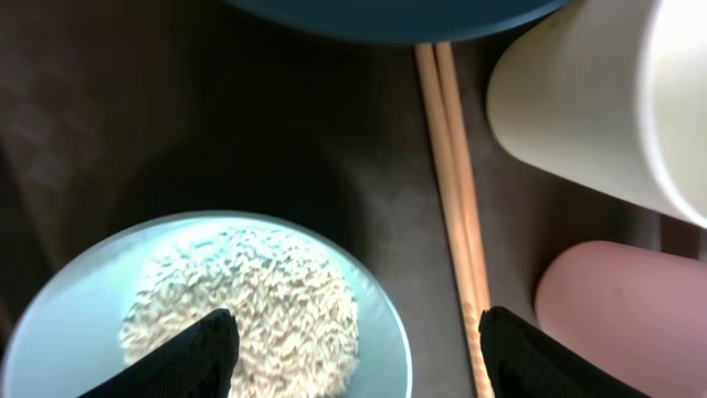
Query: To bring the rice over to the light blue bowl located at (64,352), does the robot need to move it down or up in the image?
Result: down
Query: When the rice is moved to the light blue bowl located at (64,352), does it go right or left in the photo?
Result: left
